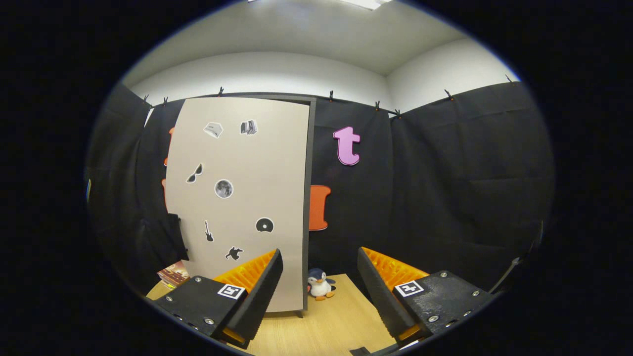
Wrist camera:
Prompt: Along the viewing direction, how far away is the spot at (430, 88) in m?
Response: 0.983 metres

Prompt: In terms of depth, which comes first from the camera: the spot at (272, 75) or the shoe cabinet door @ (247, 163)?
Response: The shoe cabinet door @ (247, 163)

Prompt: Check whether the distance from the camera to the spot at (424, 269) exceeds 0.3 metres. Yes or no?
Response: Yes

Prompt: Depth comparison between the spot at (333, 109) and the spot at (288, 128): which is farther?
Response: The spot at (333, 109)

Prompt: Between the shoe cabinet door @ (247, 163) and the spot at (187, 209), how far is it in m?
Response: 0.205 metres

